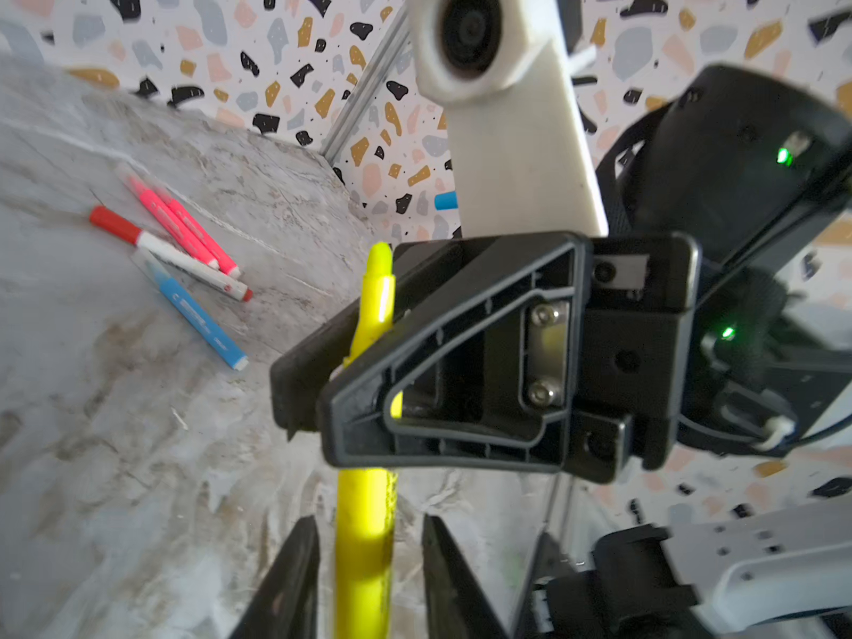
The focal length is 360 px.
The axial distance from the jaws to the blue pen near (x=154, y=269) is 10 inches.
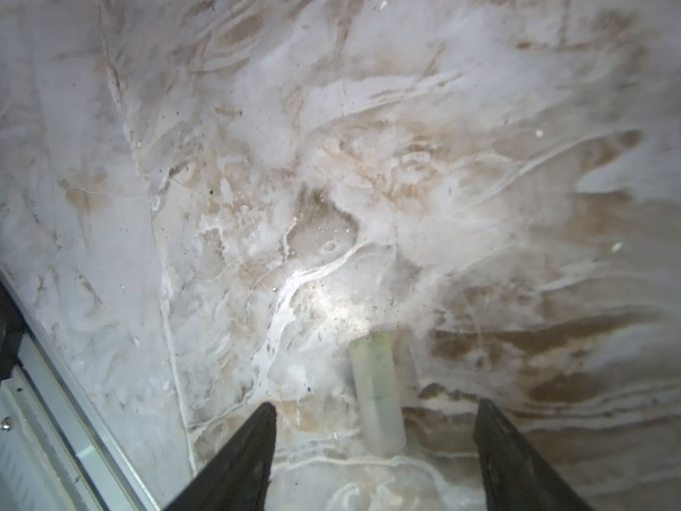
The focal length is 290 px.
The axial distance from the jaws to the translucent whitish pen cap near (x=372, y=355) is 1 inch.
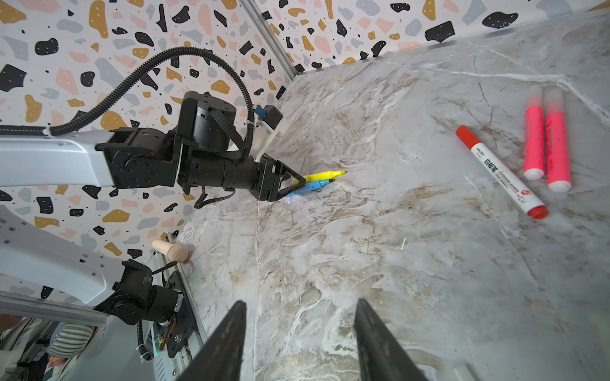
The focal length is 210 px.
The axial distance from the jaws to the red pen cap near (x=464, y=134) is 9 inches.
